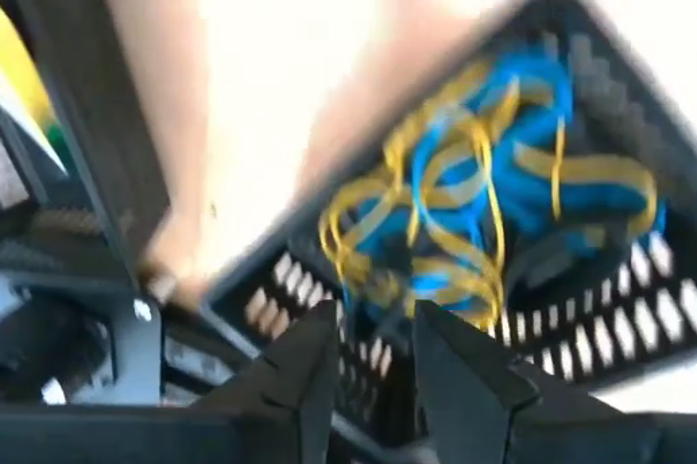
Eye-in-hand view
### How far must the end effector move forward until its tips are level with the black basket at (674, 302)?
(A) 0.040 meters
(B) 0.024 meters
B

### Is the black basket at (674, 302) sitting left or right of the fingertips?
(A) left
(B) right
B

